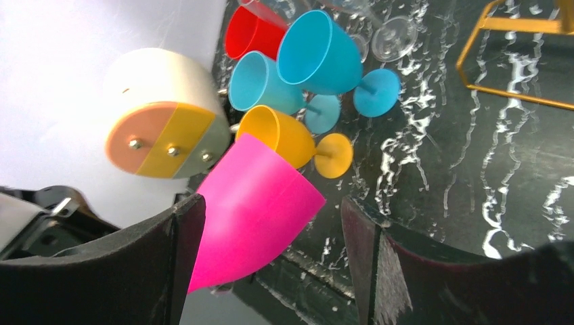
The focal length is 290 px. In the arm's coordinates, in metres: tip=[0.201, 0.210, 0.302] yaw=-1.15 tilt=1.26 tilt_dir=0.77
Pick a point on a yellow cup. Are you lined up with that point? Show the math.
Yellow cup: at (279, 131)
Spot straight below the gripper: (457, 219)
Gap right in the picture ≈ -0.123 m
Gap up in the picture ≈ 0.100 m
Picture right, in the arm's axes = (cos(yaw), sin(yaw)) = (cos(-1.15), sin(-1.15)) = (0.408, -0.913)
Picture up, in the arm's axes = (-sin(yaw), cos(yaw)) = (0.913, 0.408)
Move = gap right × picture right + gap up × picture up = -0.123 × (0.408, -0.913) + 0.100 × (0.913, 0.408) = (0.041, 0.153) m
New position = tip + move = (0.201, 0.210) + (0.041, 0.153) = (0.242, 0.363) m
Length of the move = √(0.041² + 0.153²) = 0.158 m
Lined up (within 0.02 m)? 0.158 ≥ 0.02, so no
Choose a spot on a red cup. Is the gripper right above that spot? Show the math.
Red cup: at (260, 42)
Spot straight below the gripper: (457, 219)
Gap right in the picture ≈ -0.168 m
Gap up in the picture ≈ 0.246 m
Picture right, in the arm's axes = (cos(yaw), sin(yaw)) = (cos(-1.15), sin(-1.15)) = (0.408, -0.913)
Picture up, in the arm's axes = (-sin(yaw), cos(yaw)) = (0.913, 0.408)
Move = gap right × picture right + gap up × picture up = -0.168 × (0.408, -0.913) + 0.246 × (0.913, 0.408) = (0.156, 0.254) m
New position = tip + move = (0.201, 0.210) + (0.156, 0.254) = (0.357, 0.464) m
Length of the move = √(0.156² + 0.254²) = 0.298 m
Lined up (within 0.02 m)? 0.298 ≥ 0.02, so no
